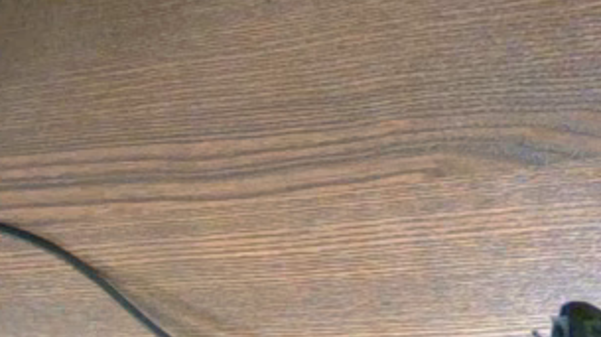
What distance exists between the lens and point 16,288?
0.33 metres

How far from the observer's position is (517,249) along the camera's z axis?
29.3 centimetres

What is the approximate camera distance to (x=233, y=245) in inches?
12.21

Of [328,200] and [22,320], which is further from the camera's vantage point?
[22,320]

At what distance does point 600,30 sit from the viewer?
287mm

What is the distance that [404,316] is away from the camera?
0.982ft

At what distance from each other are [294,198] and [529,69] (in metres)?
0.12

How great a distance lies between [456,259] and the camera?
296 millimetres

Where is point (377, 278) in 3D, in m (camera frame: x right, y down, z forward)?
(0.034, 0.049, 0.301)

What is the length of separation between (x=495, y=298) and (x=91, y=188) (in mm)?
197

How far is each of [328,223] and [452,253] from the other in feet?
0.18

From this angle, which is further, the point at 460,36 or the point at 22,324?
the point at 22,324

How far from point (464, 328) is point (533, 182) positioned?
71 millimetres

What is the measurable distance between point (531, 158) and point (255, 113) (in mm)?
126

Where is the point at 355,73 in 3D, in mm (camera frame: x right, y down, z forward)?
(25, -45, 302)

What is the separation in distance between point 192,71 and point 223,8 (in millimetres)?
35

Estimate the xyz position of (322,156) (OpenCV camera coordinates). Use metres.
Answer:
(0.010, -0.006, 0.304)

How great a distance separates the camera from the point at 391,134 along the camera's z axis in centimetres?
30.0

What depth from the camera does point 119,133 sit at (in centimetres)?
31.8

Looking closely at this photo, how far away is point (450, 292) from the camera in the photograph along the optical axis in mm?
297

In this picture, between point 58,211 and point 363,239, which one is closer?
point 363,239
